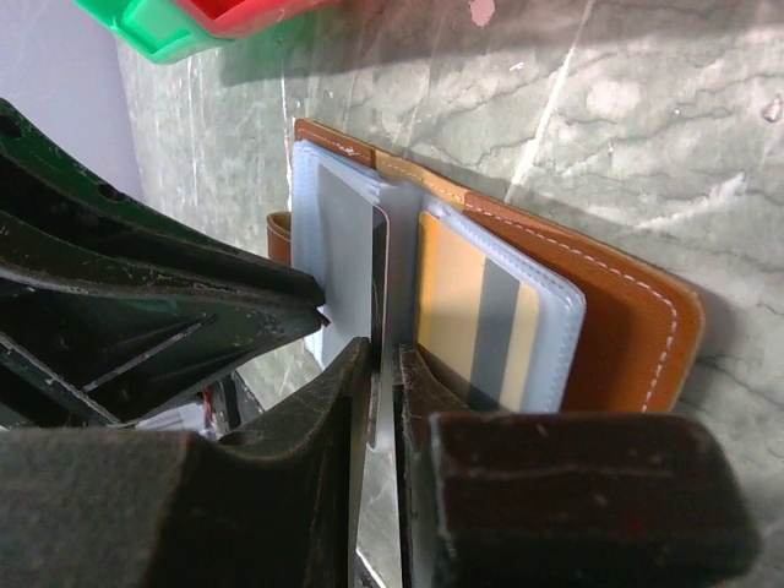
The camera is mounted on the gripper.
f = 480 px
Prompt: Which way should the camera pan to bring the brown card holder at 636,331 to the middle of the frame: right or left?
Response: right

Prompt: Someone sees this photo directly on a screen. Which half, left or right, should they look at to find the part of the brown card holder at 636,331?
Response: right

